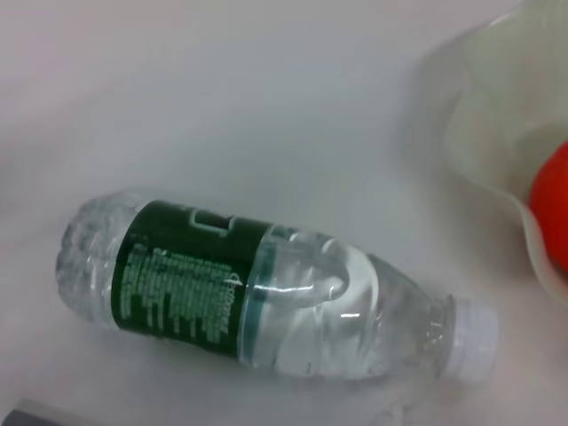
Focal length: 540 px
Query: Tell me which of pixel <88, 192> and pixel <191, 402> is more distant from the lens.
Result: pixel <88, 192>
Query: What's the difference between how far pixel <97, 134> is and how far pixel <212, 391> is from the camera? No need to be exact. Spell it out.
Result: eighty-two millimetres
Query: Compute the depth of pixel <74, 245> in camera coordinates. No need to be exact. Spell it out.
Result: two hundred twenty-one millimetres
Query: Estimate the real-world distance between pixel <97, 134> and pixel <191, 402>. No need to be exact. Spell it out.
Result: one hundred sixty-nine millimetres
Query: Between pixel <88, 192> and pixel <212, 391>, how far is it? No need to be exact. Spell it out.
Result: one hundred thirty-three millimetres
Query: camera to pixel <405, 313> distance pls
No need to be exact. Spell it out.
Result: two hundred eight millimetres
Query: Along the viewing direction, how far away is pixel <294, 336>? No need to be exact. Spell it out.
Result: two hundred eight millimetres
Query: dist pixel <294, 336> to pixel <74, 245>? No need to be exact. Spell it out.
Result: ninety-seven millimetres
